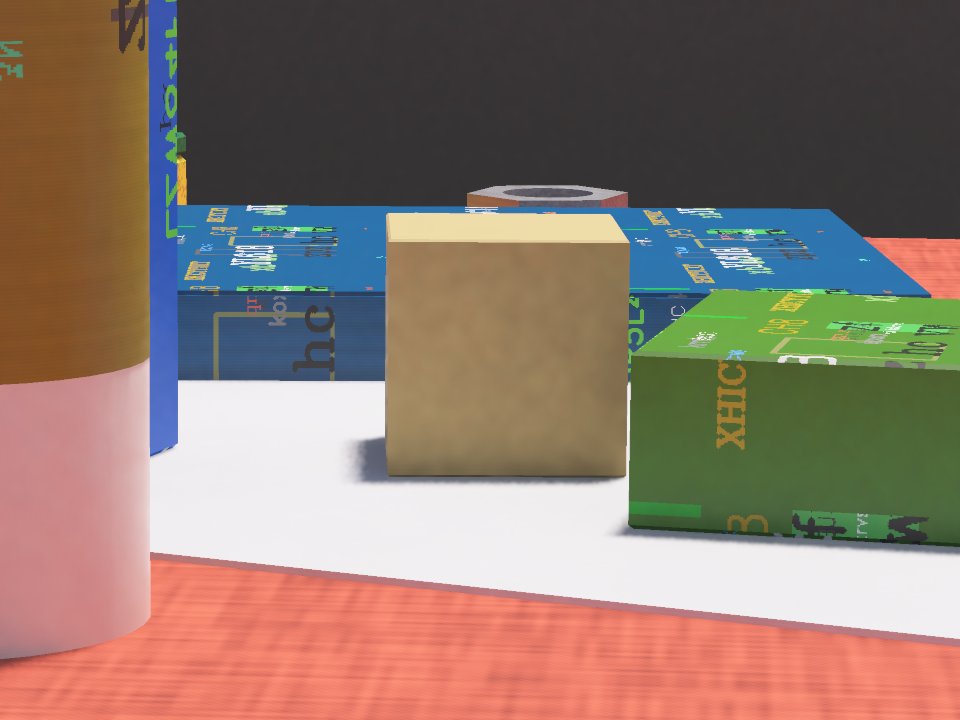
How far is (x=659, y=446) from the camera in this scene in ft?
1.946

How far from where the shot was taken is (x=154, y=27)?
649mm

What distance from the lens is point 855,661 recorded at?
509 millimetres

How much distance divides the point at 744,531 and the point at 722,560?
0.021 meters

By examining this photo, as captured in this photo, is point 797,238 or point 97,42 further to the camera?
point 797,238

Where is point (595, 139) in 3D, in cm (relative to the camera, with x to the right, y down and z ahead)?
(4.1, -7.9, 125.1)

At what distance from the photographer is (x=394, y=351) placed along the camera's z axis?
0.638 m

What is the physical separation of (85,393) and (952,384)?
153mm

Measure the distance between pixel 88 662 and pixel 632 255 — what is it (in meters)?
0.333

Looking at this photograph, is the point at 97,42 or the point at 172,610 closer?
the point at 97,42

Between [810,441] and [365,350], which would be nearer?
[810,441]

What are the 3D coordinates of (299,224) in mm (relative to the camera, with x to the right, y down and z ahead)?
(-45, -34, 873)

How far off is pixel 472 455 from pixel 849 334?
0.075 metres

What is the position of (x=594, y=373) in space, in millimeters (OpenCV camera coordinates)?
(21, 2, 640)

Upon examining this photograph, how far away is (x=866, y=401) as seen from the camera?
0.584m

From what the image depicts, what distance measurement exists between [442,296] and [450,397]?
0.061 ft

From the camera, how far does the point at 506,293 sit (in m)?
0.637

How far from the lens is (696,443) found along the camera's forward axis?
592 mm

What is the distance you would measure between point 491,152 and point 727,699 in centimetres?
77.8

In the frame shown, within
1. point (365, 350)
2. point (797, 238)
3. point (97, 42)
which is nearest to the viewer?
point (97, 42)

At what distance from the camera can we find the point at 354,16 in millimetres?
1251

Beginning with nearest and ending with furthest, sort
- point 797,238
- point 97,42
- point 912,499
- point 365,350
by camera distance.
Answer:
point 97,42 < point 912,499 < point 365,350 < point 797,238

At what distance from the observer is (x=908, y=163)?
1245mm
